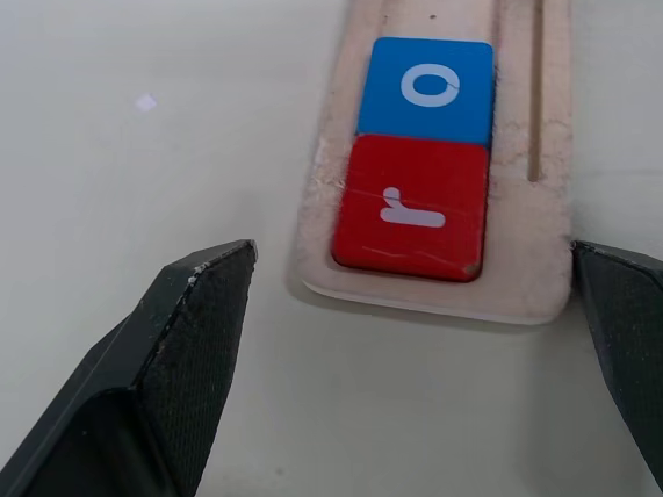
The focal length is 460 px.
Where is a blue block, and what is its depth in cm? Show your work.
Pixel: (430, 88)
Edge pixels: (365, 82), (494, 95)
Apparent size = √((494 − 365)² + (95 − 82)²) = 130 px
Actual size ≈ 3.1 cm
Distance from the camera = focal length × actual size / apparent size = 460 × 3.1 / 130 = 11.0 cm
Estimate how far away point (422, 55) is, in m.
0.12
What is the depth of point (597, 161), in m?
0.11
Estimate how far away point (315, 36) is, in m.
0.14
